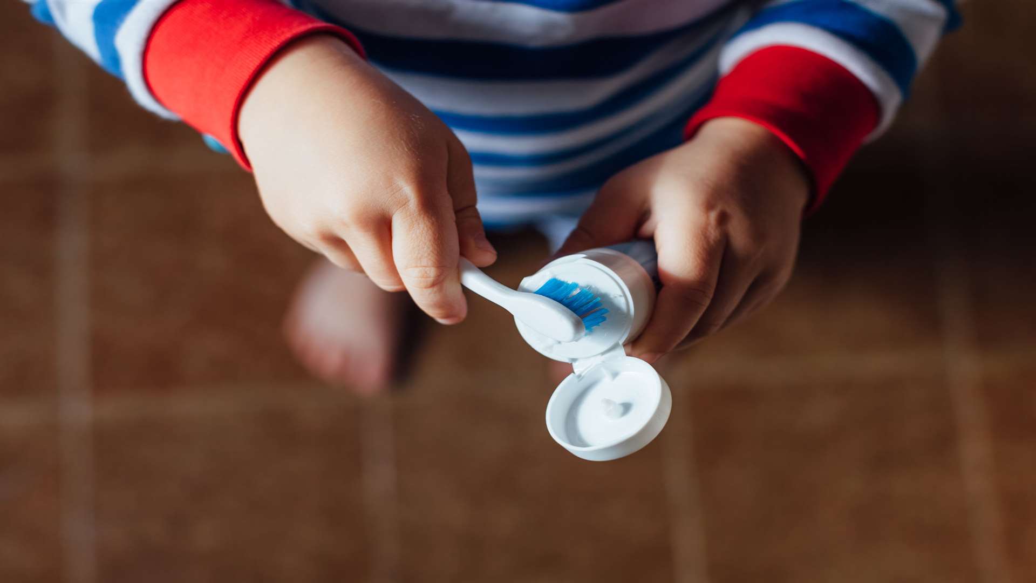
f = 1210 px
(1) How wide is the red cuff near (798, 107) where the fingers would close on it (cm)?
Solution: 6.1 cm.
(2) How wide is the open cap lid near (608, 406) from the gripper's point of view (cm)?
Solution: 3.6 cm.
